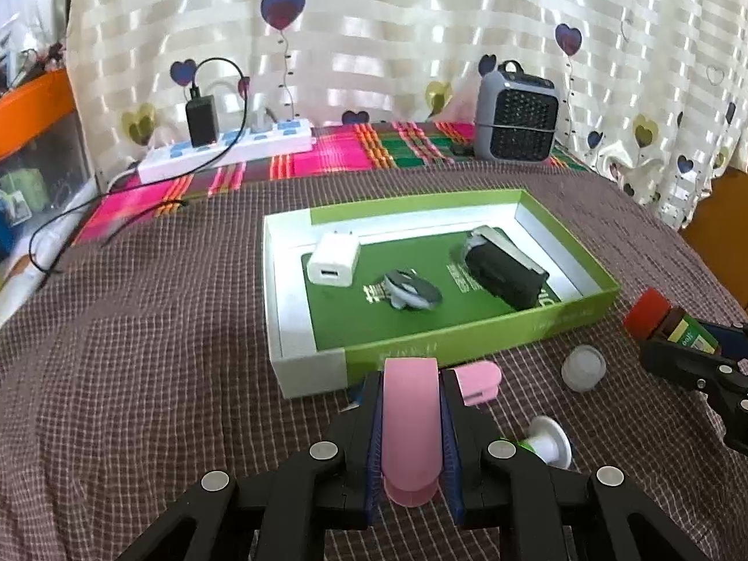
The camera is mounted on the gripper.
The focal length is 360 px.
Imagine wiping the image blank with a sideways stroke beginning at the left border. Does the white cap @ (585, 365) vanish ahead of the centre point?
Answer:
no
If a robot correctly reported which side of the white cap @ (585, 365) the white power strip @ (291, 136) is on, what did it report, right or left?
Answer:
left
